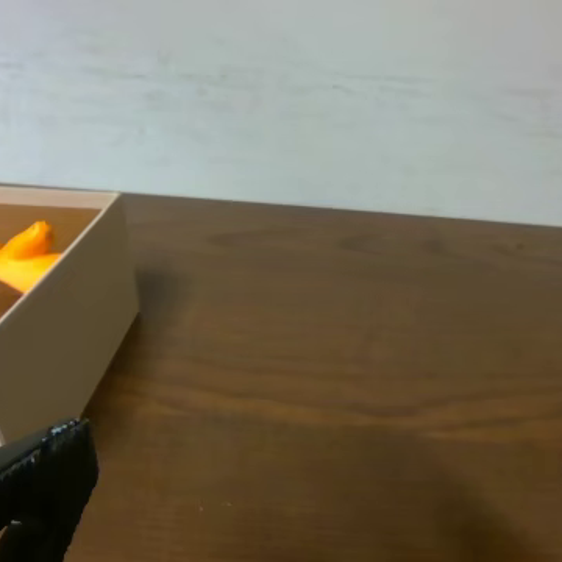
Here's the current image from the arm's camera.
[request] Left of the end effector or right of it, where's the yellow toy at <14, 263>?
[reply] That's left.
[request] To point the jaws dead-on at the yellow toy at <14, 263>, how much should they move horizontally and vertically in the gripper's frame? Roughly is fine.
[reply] You'd move 21 centimetres left and 6 centimetres down.
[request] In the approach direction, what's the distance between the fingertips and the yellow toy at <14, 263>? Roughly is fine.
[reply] Around 24 centimetres forward.
